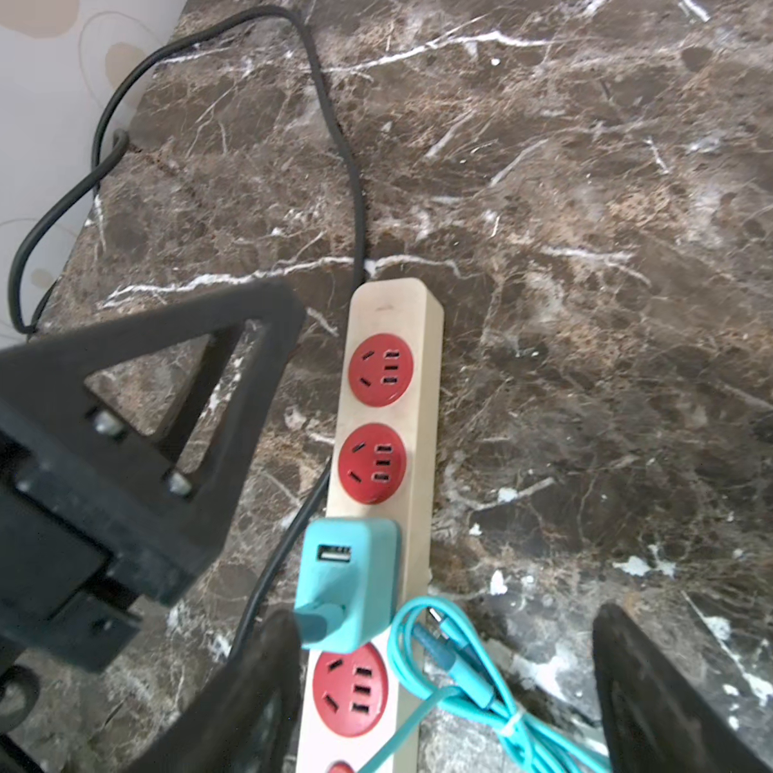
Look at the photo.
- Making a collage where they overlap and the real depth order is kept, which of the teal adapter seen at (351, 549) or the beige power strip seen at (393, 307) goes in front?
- the teal adapter
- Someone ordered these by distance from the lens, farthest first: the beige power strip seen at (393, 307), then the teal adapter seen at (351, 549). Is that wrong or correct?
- correct
